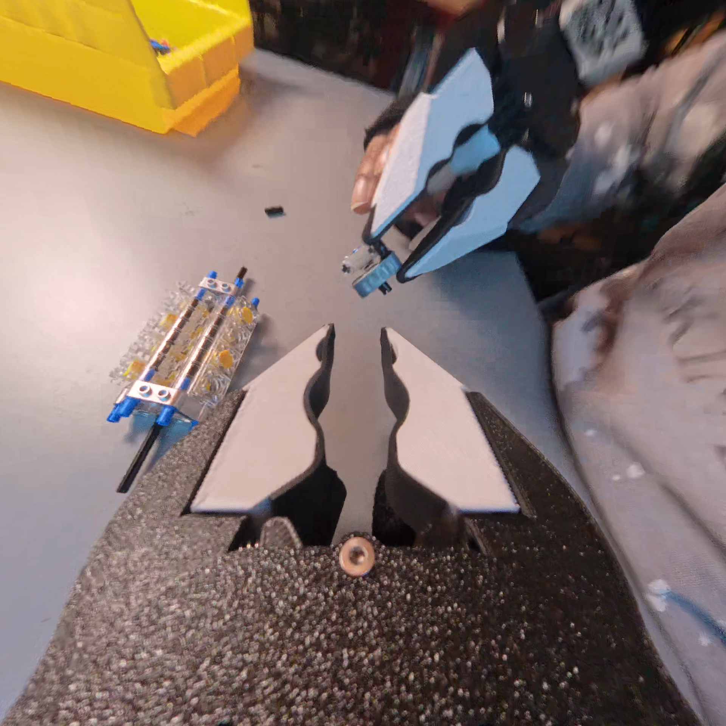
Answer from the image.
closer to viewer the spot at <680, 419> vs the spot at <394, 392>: The spot at <394, 392>
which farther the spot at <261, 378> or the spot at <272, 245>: The spot at <272, 245>
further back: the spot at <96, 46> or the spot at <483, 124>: The spot at <96, 46>
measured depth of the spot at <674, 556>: 6 in
